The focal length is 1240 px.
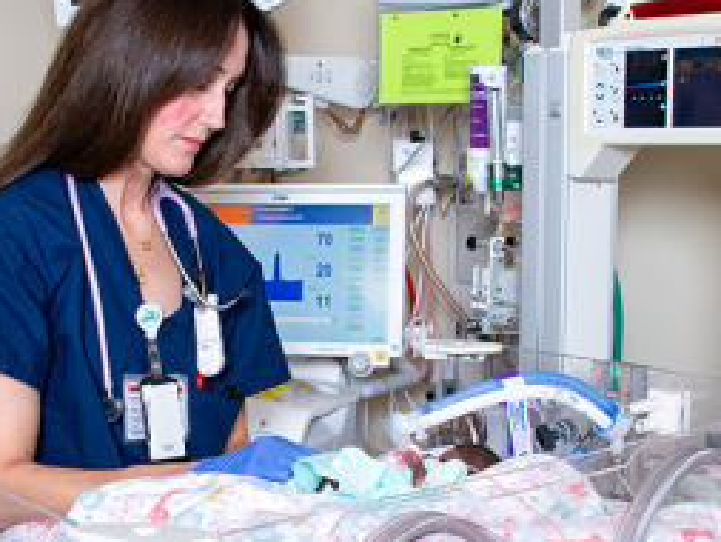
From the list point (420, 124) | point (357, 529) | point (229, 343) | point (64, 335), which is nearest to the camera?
point (357, 529)

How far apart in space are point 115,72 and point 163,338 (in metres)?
0.36

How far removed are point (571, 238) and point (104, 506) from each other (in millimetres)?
1121

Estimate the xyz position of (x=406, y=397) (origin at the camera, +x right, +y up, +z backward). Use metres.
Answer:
(0.09, -0.25, -2.48)

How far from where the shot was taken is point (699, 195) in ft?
8.21

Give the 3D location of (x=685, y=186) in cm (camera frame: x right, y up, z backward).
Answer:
(63, 16, -253)

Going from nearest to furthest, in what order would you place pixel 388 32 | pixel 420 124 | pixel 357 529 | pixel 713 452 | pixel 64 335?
pixel 357 529, pixel 713 452, pixel 64 335, pixel 388 32, pixel 420 124

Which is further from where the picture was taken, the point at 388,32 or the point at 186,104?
the point at 388,32

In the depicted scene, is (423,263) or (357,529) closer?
(357,529)

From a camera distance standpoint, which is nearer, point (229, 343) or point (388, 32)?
point (229, 343)

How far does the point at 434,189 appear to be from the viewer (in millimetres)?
3119

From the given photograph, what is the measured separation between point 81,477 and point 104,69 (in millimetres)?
519

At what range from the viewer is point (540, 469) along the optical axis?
3.76 ft

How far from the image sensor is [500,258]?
8.21 feet

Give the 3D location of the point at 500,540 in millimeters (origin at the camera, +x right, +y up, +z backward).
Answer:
(118, -228, -1046)

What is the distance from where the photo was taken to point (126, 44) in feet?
5.00

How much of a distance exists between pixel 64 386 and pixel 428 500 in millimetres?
650

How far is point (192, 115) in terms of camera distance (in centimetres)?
159

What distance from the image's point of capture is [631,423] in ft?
4.71

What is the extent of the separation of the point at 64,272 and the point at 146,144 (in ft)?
0.68

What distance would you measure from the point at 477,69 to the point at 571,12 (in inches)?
17.3

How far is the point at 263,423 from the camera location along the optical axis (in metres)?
2.58

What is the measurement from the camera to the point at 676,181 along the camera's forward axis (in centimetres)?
254
